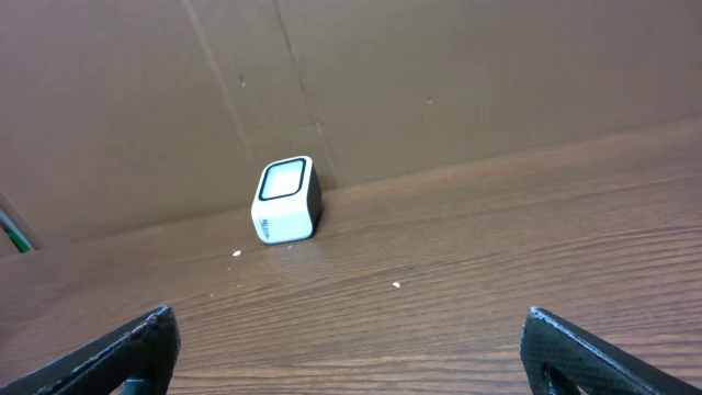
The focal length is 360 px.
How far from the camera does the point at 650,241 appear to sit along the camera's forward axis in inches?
13.18

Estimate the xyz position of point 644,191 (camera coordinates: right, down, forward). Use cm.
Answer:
(34.0, -0.5, 40.3)

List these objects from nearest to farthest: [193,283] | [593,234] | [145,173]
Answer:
1. [593,234]
2. [193,283]
3. [145,173]

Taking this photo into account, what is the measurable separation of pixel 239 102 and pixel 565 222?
0.53 m

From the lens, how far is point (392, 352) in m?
0.31

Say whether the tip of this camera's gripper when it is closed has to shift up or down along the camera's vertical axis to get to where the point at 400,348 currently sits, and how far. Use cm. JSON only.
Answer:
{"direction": "down", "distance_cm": 9.8}

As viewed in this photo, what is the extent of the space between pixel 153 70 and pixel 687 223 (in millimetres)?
765

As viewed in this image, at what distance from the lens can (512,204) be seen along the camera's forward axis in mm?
456

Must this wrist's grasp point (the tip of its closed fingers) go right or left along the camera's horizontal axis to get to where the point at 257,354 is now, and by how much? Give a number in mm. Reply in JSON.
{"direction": "left", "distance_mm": 89}

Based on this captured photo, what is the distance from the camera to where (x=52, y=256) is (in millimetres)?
790

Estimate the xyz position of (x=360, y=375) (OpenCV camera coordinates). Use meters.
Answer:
(0.010, 0.150, 0.296)

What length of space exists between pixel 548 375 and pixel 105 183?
2.879 feet

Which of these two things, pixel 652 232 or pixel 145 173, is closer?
pixel 652 232

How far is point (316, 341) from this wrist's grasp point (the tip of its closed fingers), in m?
0.27

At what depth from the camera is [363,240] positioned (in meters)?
0.48

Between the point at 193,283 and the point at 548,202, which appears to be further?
the point at 193,283

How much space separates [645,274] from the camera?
30.4 cm

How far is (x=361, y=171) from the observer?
0.65 metres

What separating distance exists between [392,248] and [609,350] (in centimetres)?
37.9

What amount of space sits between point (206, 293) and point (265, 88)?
343 mm

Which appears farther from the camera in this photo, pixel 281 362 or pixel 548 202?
pixel 548 202

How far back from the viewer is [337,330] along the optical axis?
0.35 meters

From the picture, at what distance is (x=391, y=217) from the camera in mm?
514

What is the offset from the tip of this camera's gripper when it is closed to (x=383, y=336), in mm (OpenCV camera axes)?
(33, 94, 232)

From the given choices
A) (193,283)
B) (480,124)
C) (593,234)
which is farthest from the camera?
(480,124)

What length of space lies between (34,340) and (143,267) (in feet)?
0.53

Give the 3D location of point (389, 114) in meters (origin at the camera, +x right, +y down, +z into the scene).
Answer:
(0.070, -0.136, 0.595)
